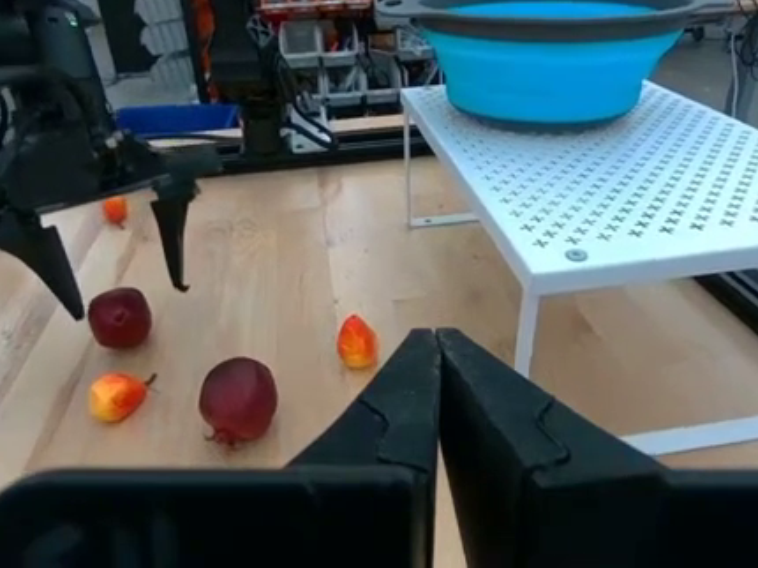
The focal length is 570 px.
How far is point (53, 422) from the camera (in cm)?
37.1
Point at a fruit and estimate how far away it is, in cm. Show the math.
Position in the image: (120, 321)
Endpoints: (89, 318), (150, 318)
Size in the image = 150 - 89 = 61 px
Actual size ~ 4.3 cm
Distance = focal length * actual size / size in the image = 570 * 4.3 / 61 = 40.2 cm
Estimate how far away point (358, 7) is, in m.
2.163
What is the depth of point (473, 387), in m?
0.079
